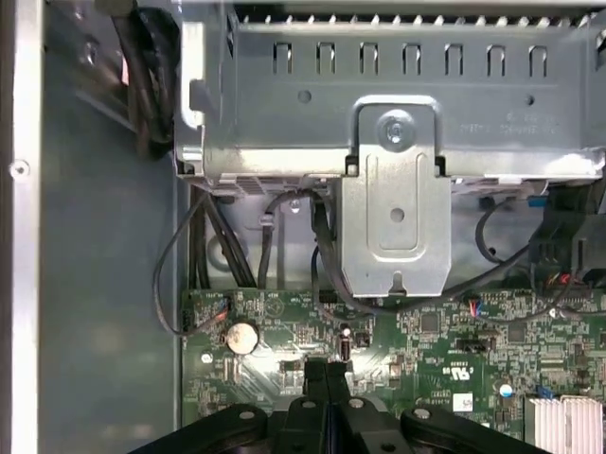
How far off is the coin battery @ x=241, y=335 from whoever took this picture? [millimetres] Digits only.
238
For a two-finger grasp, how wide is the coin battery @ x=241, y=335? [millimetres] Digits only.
21
